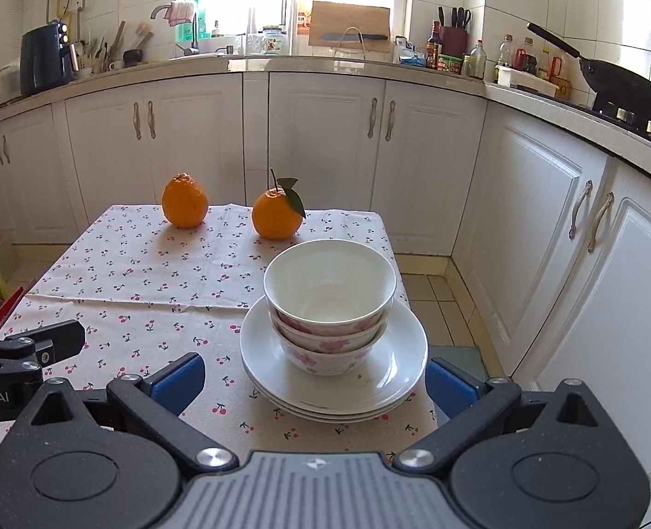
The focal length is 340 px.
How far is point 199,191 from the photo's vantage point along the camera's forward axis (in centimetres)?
54.7

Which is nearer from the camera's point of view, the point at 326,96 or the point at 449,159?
the point at 326,96

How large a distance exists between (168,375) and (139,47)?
180.0cm

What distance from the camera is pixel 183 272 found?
1.520ft

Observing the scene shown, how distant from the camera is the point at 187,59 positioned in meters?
0.911

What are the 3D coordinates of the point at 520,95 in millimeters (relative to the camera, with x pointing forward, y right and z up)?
(750, 539, 471)

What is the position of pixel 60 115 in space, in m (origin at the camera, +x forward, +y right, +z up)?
(0.972, -1.057, 0.616)

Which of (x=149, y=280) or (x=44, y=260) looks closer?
(x=149, y=280)

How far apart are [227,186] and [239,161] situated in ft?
0.360

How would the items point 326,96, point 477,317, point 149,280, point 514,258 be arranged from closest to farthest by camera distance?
1. point 149,280
2. point 514,258
3. point 326,96
4. point 477,317

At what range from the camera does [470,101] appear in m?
1.025

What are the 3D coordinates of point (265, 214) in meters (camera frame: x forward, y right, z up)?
(0.522, -0.092, 0.078)

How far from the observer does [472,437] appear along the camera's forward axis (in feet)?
0.204

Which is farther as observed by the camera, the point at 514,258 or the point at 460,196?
the point at 460,196

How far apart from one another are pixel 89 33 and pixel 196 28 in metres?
0.657

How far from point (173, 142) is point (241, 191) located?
1.055ft

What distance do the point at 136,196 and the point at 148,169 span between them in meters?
0.139

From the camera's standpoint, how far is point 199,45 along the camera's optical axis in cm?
124.8

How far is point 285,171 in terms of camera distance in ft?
3.907

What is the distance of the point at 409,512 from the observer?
0.039 m

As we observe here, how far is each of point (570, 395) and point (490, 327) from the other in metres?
1.070

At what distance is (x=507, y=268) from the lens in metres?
0.943

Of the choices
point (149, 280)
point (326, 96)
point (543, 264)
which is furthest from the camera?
point (326, 96)
